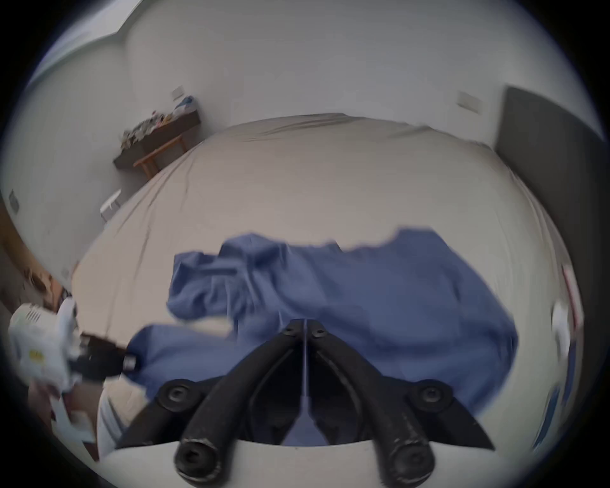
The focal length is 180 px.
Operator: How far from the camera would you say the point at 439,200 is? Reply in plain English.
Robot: The camera is 38.4 centimeters from the point at 439,200.
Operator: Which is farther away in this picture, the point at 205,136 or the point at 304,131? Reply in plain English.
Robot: The point at 205,136 is deeper.
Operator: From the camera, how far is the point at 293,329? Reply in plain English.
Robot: 9.6 centimeters.
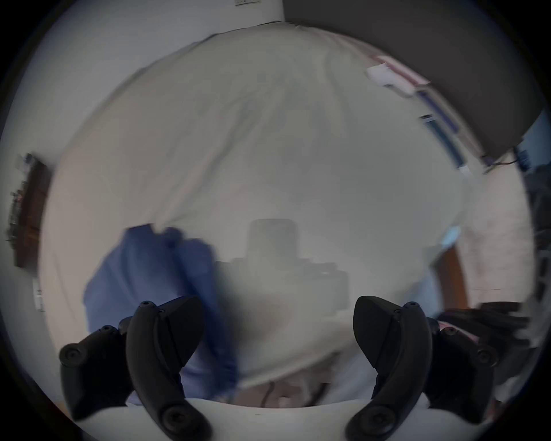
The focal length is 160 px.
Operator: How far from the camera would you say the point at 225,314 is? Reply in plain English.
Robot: The camera is 15.4 centimeters from the point at 225,314.
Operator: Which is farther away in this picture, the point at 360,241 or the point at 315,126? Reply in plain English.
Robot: The point at 315,126 is deeper.
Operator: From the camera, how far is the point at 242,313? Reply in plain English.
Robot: 15.6 centimeters.
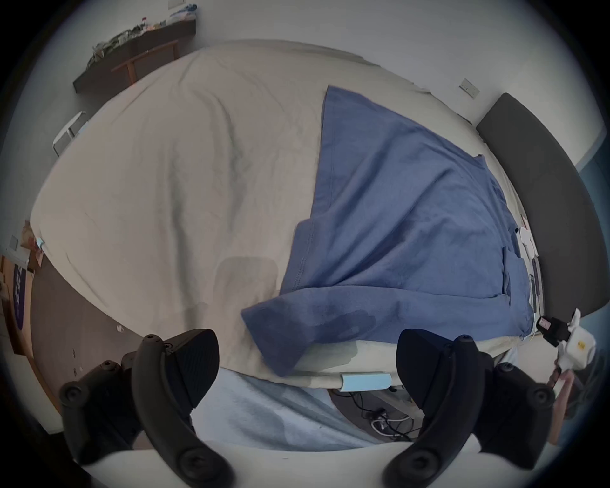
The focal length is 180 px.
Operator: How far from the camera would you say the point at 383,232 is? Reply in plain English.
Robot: The camera is 19.4 centimeters from the point at 383,232.
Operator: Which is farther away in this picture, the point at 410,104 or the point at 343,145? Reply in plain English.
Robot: The point at 410,104 is deeper.
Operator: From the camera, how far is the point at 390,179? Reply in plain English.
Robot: 22.9 centimeters.
